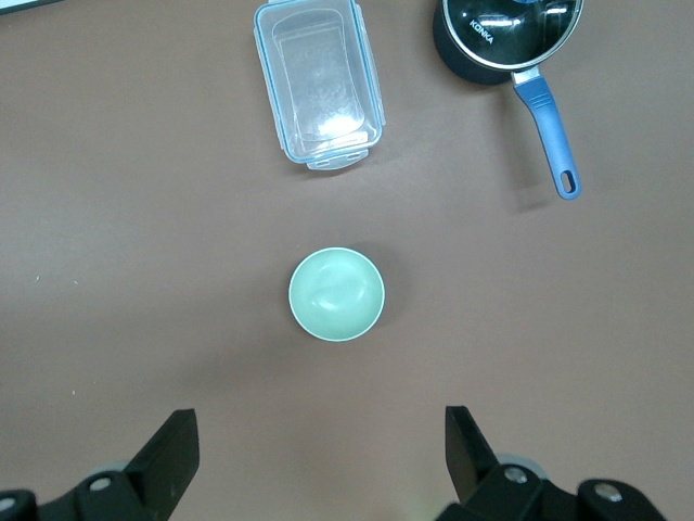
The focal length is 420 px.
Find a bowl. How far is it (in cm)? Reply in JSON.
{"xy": [336, 287], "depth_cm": 63.1}
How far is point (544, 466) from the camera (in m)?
0.665
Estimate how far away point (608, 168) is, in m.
0.611
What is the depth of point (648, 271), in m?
0.628
